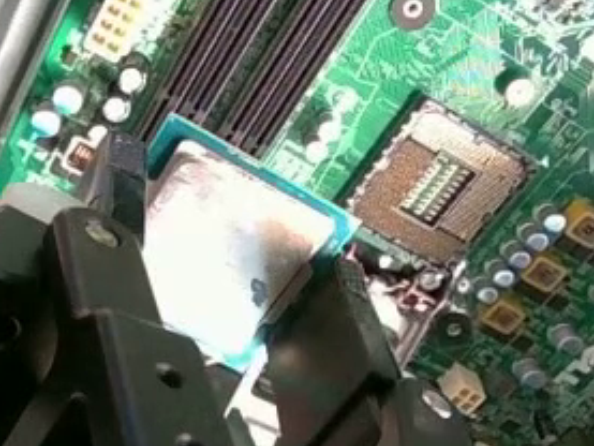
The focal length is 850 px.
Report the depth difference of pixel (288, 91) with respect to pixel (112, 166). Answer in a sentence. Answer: Seen from the camera, pixel (288, 91) lies further off than pixel (112, 166) by about 10.7 cm.
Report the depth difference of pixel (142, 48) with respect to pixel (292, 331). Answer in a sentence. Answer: Seen from the camera, pixel (142, 48) lies further off than pixel (292, 331) by about 8.2 cm.
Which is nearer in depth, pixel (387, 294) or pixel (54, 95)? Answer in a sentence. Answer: In the depth comparison of pixel (387, 294) and pixel (54, 95), the closer one is pixel (54, 95).
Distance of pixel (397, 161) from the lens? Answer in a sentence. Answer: Pixel (397, 161) is at a depth of 25.7 cm.
